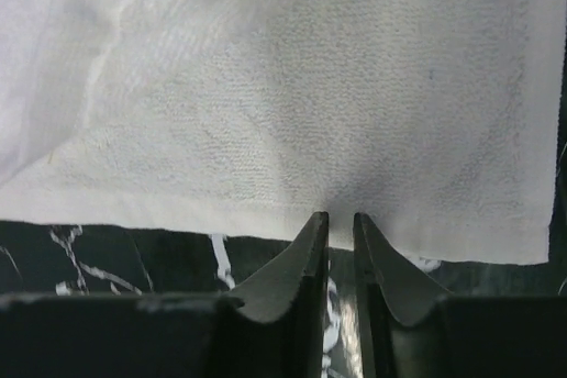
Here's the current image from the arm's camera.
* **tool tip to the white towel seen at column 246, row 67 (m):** 0.061
